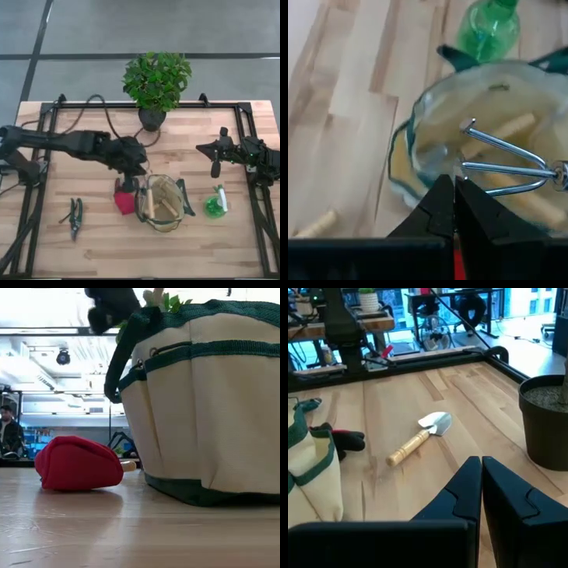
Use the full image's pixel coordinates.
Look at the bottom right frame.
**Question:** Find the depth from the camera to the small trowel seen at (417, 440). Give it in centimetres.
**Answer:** 39.6 centimetres

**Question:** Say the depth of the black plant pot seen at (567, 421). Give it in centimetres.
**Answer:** 26.8 centimetres

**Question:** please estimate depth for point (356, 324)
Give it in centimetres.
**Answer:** 62.1 centimetres

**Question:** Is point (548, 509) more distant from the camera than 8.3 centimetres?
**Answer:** No

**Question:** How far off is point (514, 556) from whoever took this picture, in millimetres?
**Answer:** 65 millimetres

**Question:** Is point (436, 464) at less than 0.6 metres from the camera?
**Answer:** Yes

